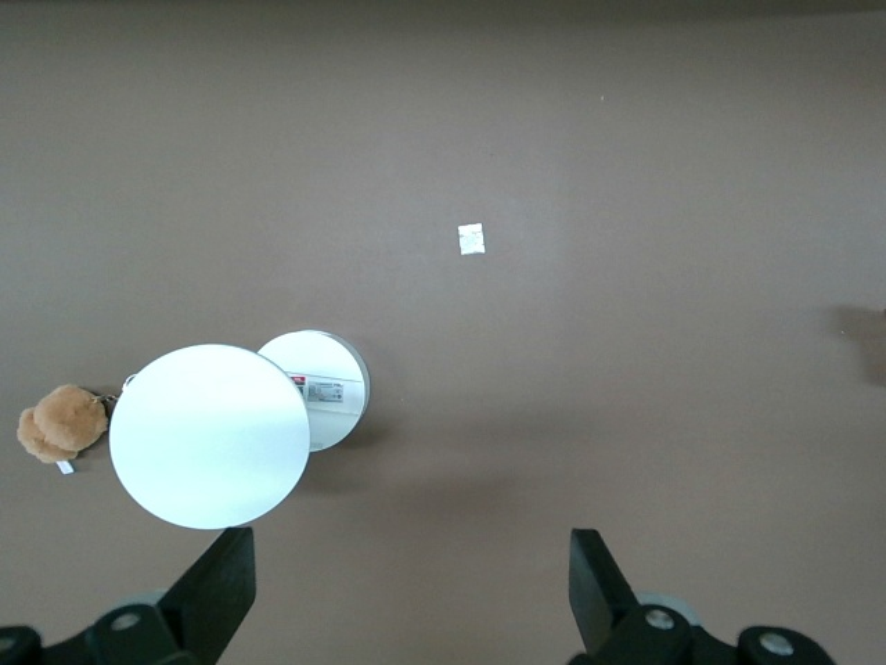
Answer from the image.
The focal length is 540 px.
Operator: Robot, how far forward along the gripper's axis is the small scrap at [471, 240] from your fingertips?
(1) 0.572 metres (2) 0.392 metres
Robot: 2
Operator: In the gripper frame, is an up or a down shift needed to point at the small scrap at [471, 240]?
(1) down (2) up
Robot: 2
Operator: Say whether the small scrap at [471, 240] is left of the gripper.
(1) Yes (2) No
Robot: 2
